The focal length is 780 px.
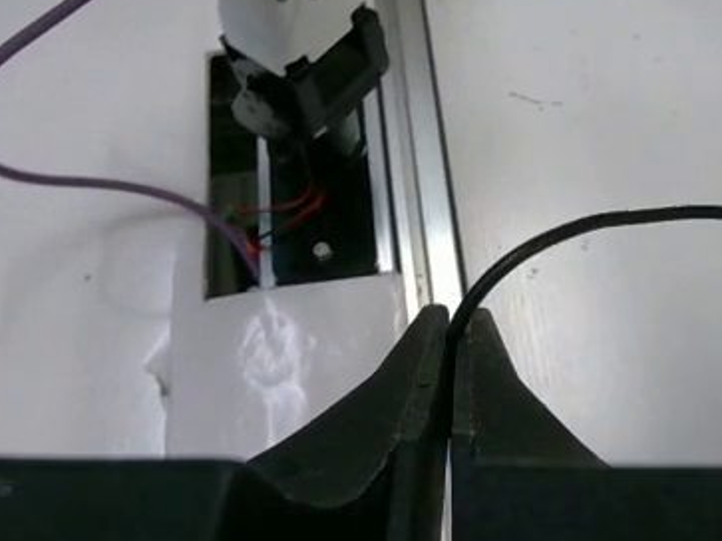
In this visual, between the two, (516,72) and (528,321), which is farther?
(516,72)

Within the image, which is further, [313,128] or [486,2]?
[486,2]

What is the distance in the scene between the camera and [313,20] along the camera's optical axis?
15.40 inches

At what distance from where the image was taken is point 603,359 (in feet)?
1.582

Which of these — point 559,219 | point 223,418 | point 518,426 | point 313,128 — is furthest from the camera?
point 559,219

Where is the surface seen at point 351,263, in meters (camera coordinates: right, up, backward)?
(-0.005, 0.005, -0.523)

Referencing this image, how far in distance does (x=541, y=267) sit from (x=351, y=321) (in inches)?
5.13

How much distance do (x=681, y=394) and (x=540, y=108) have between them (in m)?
0.230

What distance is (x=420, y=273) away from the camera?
53.0 cm

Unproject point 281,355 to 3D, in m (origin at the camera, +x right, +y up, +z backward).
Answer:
(-0.048, -0.052, -0.503)

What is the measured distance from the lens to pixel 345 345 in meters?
0.500

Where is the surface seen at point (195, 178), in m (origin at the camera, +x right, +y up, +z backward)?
(-0.114, 0.066, -0.570)

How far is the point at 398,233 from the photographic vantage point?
542 millimetres

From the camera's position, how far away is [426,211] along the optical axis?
1.791ft

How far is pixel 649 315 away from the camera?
489 mm

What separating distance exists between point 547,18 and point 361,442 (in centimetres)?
57.5

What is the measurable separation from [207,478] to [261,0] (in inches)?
14.33

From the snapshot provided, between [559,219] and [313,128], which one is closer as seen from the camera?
[313,128]

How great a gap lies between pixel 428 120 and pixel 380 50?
0.143m

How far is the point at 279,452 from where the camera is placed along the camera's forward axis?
8.4 centimetres

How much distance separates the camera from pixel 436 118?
1.891 ft

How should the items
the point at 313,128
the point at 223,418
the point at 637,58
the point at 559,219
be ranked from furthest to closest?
the point at 637,58, the point at 559,219, the point at 223,418, the point at 313,128

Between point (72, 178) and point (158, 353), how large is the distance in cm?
15.1
